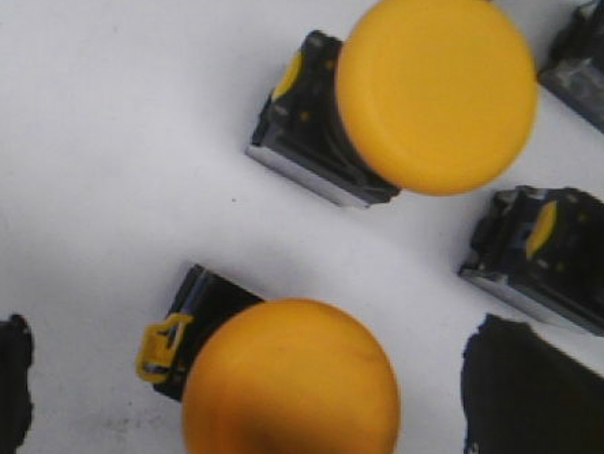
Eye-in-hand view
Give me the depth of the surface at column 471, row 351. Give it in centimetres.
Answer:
11.6 centimetres or so.
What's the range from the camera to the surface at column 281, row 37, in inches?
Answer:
Estimated at 7.5 inches.
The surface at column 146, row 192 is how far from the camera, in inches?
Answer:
It's about 7.0 inches away.
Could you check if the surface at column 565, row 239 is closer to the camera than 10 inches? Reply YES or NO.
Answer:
YES
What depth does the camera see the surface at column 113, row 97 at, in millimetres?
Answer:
It's 176 millimetres away.
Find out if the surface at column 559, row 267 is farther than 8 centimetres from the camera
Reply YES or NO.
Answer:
YES
